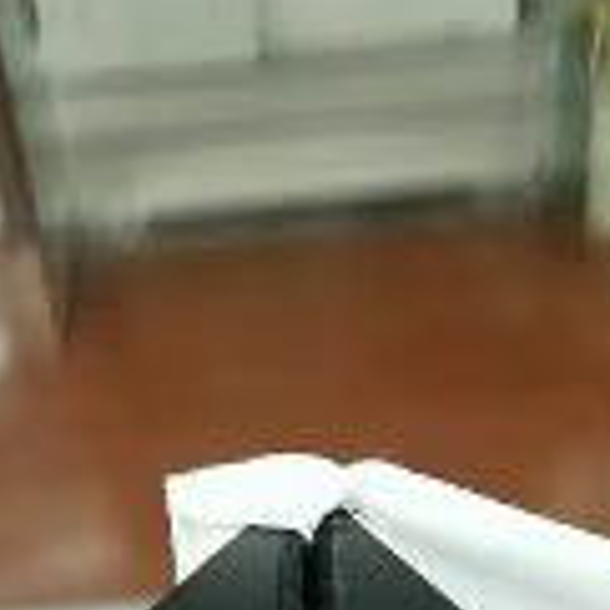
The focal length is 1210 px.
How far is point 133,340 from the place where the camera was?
2048 millimetres

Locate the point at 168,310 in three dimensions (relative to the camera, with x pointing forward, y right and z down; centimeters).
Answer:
(213.4, -23.9, 0.9)

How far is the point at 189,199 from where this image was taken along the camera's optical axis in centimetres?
234.2

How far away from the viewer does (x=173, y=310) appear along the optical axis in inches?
83.96

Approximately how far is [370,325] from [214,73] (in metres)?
0.568

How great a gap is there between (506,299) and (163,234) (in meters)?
0.692

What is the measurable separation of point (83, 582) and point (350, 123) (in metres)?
1.117

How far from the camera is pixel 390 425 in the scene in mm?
1770

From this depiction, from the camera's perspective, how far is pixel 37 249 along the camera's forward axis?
7.129ft

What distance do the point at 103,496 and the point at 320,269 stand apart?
0.726 metres

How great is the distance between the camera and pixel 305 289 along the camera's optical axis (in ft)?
7.105

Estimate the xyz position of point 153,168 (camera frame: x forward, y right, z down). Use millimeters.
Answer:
(2299, -284, -256)

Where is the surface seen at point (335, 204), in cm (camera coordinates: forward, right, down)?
(237.4, 5.9, -19.6)

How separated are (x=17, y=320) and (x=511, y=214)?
98.8 centimetres

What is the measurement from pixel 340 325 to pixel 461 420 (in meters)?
0.353

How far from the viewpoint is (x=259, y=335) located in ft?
6.669

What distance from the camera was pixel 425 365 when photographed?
1914 millimetres

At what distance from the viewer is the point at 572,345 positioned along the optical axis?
1941mm
